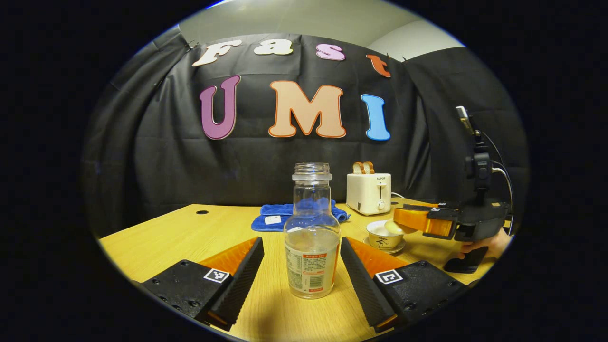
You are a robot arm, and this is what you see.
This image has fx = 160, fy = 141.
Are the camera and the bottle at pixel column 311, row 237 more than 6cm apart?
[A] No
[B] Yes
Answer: [B]
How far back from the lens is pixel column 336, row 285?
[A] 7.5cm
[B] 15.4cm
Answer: [B]
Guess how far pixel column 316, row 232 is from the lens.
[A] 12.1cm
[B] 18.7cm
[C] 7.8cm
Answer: [A]
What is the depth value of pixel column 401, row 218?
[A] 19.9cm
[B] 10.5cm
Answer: [A]
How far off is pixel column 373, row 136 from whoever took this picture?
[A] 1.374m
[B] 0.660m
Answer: [B]
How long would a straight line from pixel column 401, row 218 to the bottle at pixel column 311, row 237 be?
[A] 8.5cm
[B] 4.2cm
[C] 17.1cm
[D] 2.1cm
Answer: [C]
